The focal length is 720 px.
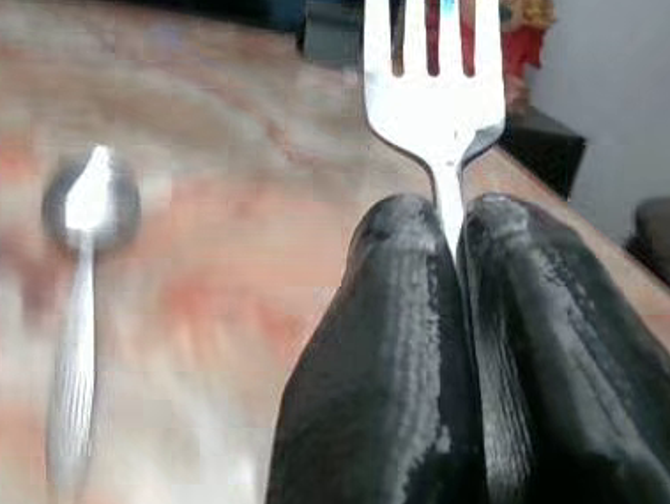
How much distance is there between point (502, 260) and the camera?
77 millimetres

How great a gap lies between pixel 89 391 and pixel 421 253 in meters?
0.157

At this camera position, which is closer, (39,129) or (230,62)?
(39,129)

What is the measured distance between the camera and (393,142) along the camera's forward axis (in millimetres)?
118

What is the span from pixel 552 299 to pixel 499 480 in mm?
18

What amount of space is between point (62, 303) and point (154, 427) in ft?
0.219

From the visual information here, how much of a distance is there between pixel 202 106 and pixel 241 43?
1.096ft

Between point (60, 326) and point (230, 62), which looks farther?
point (230, 62)

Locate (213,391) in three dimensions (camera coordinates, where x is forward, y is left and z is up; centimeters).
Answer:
(22.0, 3.7, -4.3)

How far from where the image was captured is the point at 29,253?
26.5 centimetres

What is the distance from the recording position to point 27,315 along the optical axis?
0.233 metres

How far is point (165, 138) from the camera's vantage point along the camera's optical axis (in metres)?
0.436

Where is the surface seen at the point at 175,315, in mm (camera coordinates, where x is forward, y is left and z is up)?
(251, 56, -22)

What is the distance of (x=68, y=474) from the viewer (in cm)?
18.1

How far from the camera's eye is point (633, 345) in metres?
0.064

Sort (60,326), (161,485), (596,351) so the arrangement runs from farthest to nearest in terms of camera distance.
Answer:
(60,326)
(161,485)
(596,351)

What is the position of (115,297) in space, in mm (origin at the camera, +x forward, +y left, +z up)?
(252, 77, -16)

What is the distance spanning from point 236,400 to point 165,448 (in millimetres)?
30

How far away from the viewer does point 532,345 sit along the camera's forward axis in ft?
0.218

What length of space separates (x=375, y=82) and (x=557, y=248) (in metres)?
0.058

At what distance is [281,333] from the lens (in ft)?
0.844

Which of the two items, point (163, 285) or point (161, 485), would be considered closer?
point (161, 485)

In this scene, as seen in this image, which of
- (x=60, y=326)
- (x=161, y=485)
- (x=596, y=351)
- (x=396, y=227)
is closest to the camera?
(x=596, y=351)
